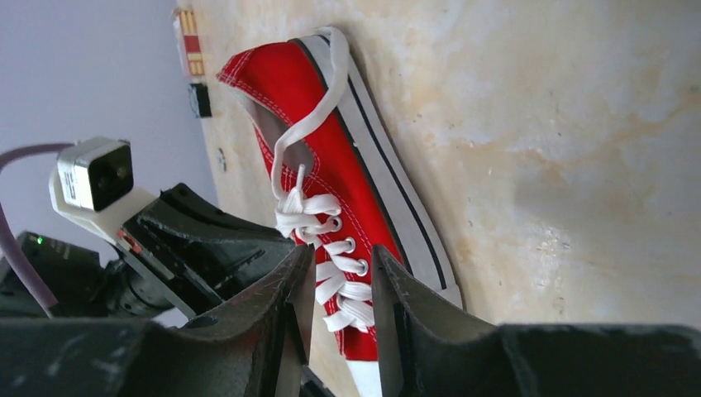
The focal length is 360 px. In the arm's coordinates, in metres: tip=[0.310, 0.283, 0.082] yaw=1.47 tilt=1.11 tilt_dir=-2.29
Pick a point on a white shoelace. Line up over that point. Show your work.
White shoelace: pixel (298, 210)
Spot straight below the gripper: (453, 220)
Offset right in the image ≈ -0.061 m
Offset up in the image ≈ -0.003 m
Image right, in the arm's axes = (cos(yaw), sin(yaw)) = (cos(1.47), sin(1.47)) = (0.101, 0.995)
Image up, in the arm's axes = (-sin(yaw), cos(yaw)) = (-0.995, 0.101)
Move = offset right * image right + offset up * image up = -0.061 * (0.101, 0.995) + (-0.003) * (-0.995, 0.101) = (-0.003, -0.061) m
Goal = tip + move = (0.310, 0.283) + (-0.003, -0.061) = (0.307, 0.222) m
Length of the move = sqrt((-0.003)^2 + (-0.061)^2) = 0.061 m
Lined up already (within 0.02 m)? 0.061 >= 0.02, so no
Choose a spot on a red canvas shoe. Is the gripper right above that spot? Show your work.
Red canvas shoe: pixel (349, 208)
Spot straight below the gripper: (453, 220)
Offset right in the image ≈ -0.050 m
Offset up in the image ≈ -0.003 m
Image right, in the arm's axes = (cos(yaw), sin(yaw)) = (cos(1.47), sin(1.47)) = (0.101, 0.995)
Image up, in the arm's axes = (-sin(yaw), cos(yaw)) = (-0.995, 0.101)
Move = offset right * image right + offset up * image up = -0.050 * (0.101, 0.995) + (-0.003) * (-0.995, 0.101) = (-0.002, -0.050) m
Goal = tip + move = (0.310, 0.283) + (-0.002, -0.050) = (0.308, 0.233) m
Length of the move = sqrt((-0.002)^2 + (-0.050)^2) = 0.050 m
Lined up (within 0.02 m)? 0.050 >= 0.02, so no
